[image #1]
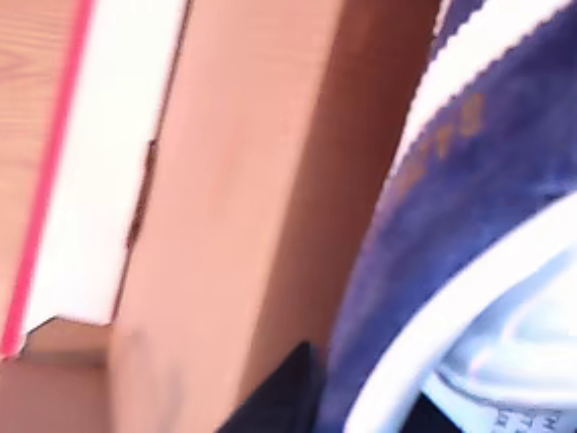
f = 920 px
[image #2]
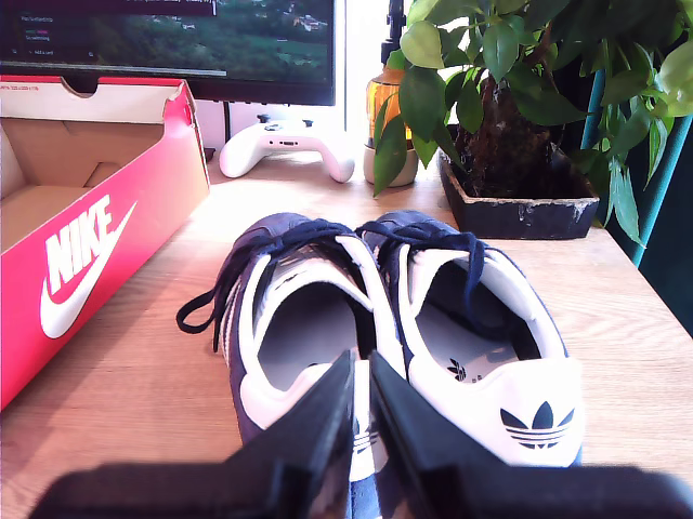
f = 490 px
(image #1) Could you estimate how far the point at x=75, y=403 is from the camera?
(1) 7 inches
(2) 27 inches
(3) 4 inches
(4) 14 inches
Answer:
(4) 14 inches
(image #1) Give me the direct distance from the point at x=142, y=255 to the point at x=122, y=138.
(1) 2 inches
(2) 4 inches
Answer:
(1) 2 inches
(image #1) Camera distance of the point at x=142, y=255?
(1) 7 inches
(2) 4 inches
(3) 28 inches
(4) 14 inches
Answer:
(4) 14 inches
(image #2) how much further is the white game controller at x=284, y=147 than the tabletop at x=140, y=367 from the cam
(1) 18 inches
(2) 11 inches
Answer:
(2) 11 inches
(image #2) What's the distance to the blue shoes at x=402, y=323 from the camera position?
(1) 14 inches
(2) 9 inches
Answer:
(2) 9 inches
